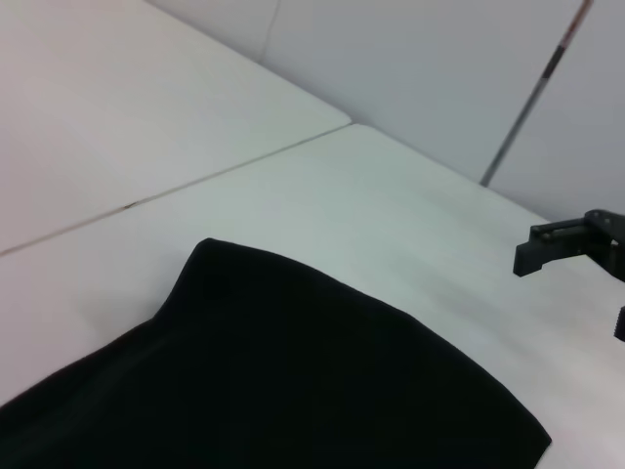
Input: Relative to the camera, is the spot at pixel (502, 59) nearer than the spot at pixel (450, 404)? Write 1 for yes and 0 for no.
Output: 0
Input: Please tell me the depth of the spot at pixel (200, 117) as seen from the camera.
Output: 26.4 inches.
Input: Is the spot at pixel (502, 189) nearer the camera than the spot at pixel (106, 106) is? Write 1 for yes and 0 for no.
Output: 0
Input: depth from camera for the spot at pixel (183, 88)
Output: 28.4 inches.
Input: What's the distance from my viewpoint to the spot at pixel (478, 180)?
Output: 32.5 inches.
